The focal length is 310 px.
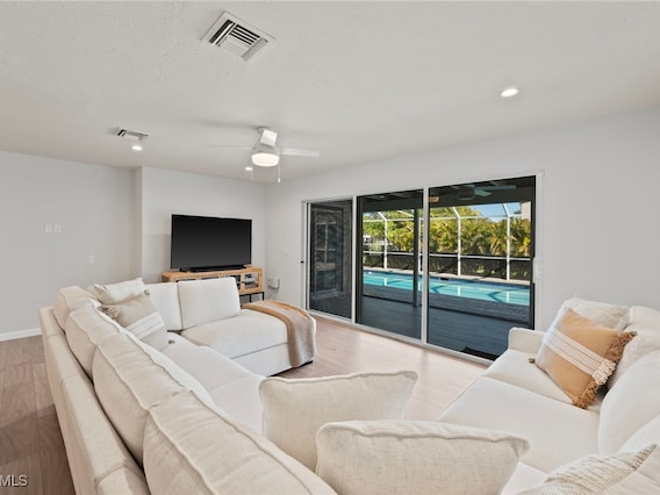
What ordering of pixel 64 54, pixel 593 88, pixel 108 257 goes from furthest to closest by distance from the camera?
pixel 108 257, pixel 593 88, pixel 64 54

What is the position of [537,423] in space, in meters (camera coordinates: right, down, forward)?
(0.93, 0.79, 1.43)

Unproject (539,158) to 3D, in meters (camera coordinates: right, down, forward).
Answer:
(2.01, -0.85, 3.07)

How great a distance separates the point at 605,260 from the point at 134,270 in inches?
226

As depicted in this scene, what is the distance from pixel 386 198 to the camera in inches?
171

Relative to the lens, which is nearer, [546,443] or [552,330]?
[546,443]

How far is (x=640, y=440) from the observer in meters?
0.94

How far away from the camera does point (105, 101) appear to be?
2.38m

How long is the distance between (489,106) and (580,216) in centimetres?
133

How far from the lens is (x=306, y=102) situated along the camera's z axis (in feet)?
7.98

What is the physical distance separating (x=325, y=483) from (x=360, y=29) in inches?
73.5

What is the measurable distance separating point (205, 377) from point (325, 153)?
9.52 ft

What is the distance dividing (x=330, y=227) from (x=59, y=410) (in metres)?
4.21

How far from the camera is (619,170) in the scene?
2.69 meters

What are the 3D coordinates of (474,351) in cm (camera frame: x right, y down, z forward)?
(161, 116, 355)

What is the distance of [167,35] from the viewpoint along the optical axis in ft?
5.33

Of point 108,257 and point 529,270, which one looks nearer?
point 529,270

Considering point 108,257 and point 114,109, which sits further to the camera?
point 108,257

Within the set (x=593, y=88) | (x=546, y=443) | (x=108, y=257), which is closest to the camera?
(x=546, y=443)

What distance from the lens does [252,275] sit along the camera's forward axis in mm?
5404

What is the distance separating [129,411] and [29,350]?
12.9 ft

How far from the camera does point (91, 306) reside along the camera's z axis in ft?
6.13

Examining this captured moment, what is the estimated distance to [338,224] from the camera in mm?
5051
